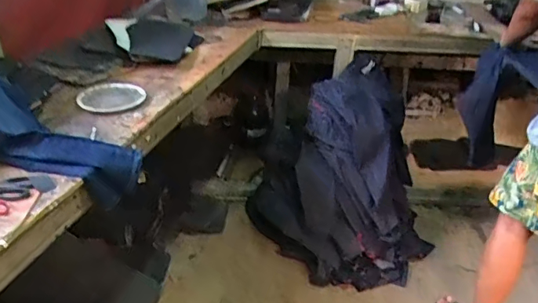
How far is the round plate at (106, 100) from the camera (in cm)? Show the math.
Endpoints: (75, 102), (147, 93)
True size ≈ 20.1 cm
Apparent size = √((147 − 75)² + (102 − 93)²) = 73 px
Focal length ≈ 490 px
Distance from the camera = focal length × true size / apparent size = 490 × 20.1 / 73 = 134.9 cm
